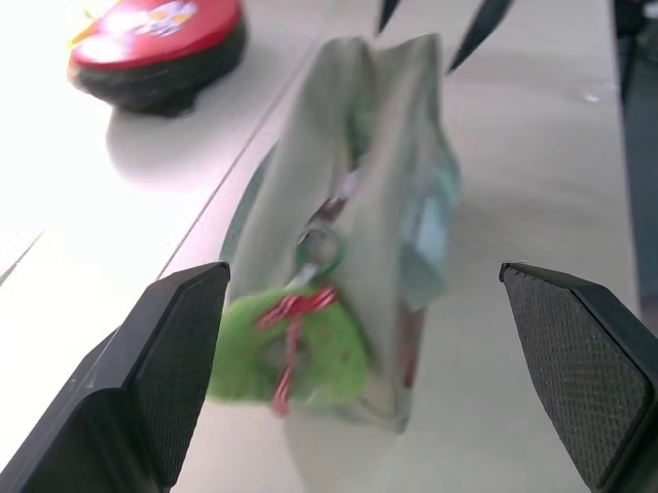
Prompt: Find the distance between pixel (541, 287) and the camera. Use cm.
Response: 8.5 cm

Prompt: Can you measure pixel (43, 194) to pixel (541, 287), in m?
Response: 0.483 m

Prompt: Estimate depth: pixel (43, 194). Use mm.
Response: 419 mm

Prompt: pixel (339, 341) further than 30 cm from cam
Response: no

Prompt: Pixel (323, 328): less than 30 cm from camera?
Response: yes

